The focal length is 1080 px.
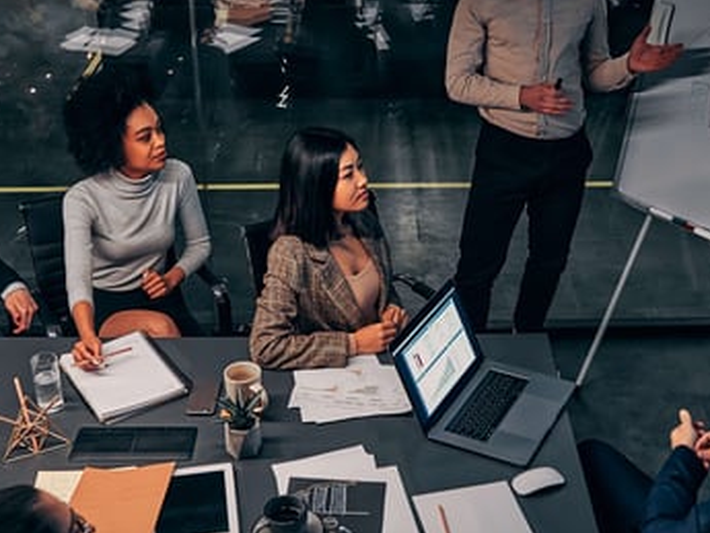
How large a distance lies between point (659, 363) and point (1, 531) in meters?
3.12

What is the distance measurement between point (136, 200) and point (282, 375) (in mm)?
942

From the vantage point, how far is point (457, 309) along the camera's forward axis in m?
2.93

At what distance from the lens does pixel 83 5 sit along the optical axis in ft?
16.6

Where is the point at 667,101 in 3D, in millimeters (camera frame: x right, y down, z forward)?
(1121, -590, 3805)

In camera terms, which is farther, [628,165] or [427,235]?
[427,235]

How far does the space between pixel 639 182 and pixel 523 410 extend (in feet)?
4.67

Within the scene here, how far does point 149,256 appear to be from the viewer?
3690 mm

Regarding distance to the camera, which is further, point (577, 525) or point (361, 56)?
point (361, 56)

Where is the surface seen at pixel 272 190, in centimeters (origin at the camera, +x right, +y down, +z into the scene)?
(-41, -39, 549)

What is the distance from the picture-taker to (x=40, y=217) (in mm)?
3721

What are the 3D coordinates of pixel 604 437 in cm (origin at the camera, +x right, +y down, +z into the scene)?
(92, 63, 400)

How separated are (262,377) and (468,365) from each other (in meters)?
0.56

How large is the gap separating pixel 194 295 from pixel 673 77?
7.77 feet

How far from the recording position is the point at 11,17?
5178 millimetres

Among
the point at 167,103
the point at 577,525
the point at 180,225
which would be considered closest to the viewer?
the point at 577,525

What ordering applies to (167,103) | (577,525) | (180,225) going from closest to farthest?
(577,525)
(180,225)
(167,103)

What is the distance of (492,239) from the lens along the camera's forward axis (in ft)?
13.3

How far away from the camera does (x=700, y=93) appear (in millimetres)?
3718

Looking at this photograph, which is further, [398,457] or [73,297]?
[73,297]

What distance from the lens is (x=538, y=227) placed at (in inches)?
159

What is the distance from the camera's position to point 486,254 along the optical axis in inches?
161

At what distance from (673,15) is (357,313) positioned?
1.60 m
